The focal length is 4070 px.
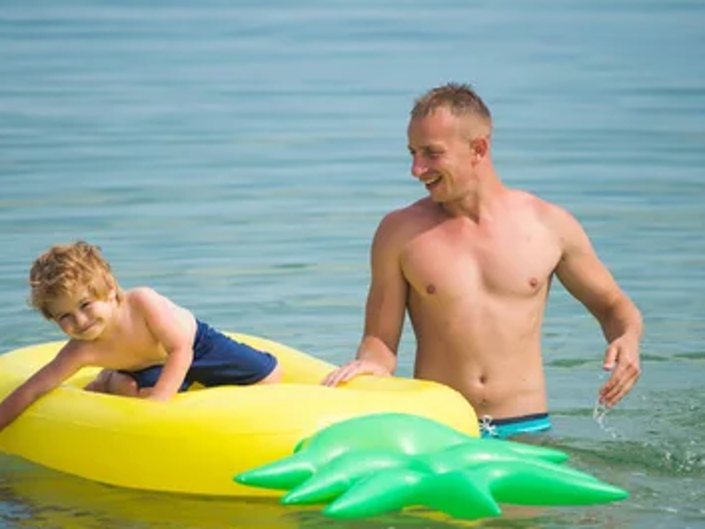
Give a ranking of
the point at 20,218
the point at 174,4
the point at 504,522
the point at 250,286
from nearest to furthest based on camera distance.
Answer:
the point at 504,522, the point at 250,286, the point at 20,218, the point at 174,4

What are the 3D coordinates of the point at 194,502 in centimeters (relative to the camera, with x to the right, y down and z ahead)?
(-44, 67, 1140)

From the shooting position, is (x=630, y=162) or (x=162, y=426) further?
(x=630, y=162)

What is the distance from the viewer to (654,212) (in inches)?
838

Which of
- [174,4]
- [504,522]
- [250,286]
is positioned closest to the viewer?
[504,522]

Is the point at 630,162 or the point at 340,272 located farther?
the point at 630,162

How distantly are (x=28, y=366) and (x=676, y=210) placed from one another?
9.20m

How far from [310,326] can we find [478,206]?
161 inches

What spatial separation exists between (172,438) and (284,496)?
29.4 inches

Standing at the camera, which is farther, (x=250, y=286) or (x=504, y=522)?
(x=250, y=286)

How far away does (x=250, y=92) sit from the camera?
104ft

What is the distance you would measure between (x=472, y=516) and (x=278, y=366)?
7.35 feet

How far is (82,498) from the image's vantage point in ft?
38.3

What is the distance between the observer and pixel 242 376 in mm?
12240

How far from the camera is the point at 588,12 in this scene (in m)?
42.8

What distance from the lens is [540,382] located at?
12353 millimetres

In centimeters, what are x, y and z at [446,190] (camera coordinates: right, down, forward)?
(28, -22, 1213)

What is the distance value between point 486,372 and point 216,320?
4513 millimetres

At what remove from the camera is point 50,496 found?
38.5 feet

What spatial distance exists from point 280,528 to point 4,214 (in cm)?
1042

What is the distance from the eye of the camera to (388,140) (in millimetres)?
26645

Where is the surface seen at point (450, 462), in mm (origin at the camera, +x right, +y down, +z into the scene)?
(253, 511, 10508)

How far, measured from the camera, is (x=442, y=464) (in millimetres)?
10500
